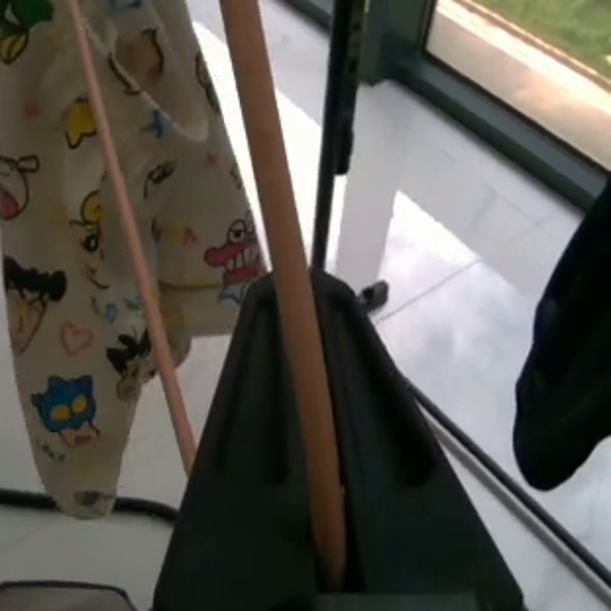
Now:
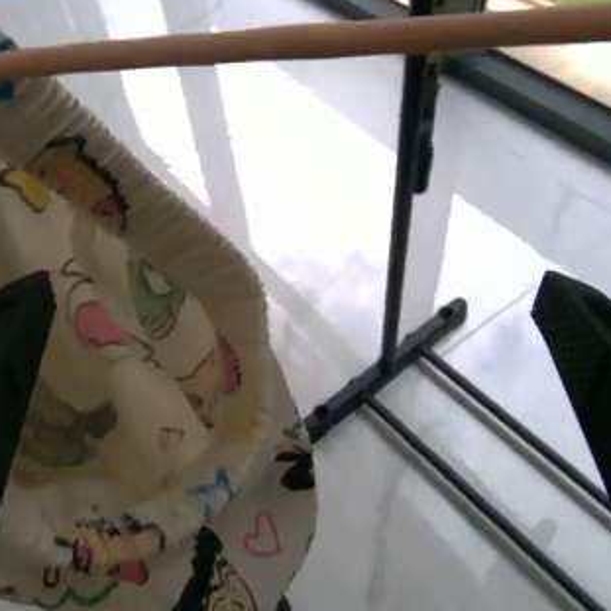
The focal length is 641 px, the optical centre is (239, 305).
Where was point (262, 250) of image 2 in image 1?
hidden
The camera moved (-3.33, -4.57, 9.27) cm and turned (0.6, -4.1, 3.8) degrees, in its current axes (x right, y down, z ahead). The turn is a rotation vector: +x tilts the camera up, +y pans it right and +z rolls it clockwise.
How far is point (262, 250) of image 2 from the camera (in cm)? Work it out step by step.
Match in image 1: hidden, so can't triangulate
Estimated depth ~ 150.0 cm
